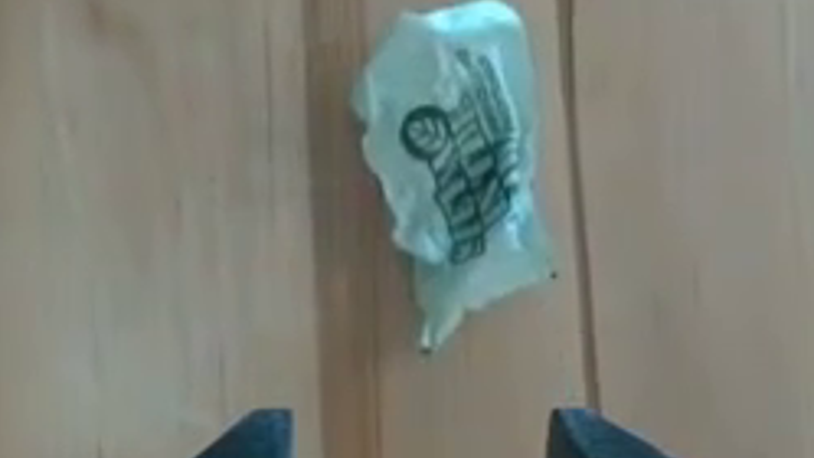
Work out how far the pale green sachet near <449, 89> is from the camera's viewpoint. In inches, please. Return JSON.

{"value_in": 6.5}

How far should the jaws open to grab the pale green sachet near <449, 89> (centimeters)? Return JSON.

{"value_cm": 2.5}

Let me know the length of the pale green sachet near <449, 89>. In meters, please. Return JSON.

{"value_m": 0.046}

